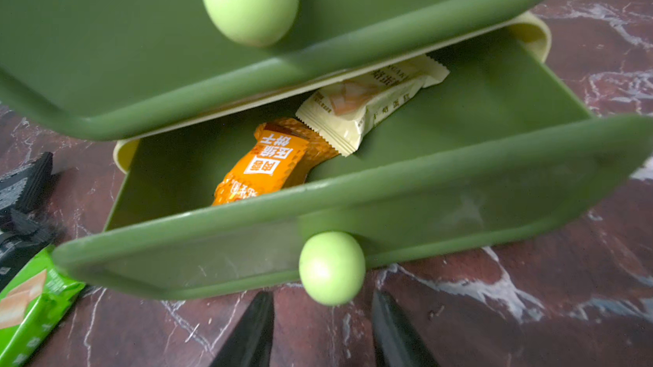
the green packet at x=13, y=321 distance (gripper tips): 0.184 metres
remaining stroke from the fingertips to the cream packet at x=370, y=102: 0.086 metres
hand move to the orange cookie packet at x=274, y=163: Left 0.026 metres; up 0.020 metres; forward 0.063 metres
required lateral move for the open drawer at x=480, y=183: Right
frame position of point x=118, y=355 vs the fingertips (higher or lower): Lower
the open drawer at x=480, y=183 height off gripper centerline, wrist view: Up 0.048 metres
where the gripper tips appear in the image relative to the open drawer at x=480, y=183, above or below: Below
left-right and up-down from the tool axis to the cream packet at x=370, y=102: Right 0.027 metres; up 0.045 metres
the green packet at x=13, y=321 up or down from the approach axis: Down
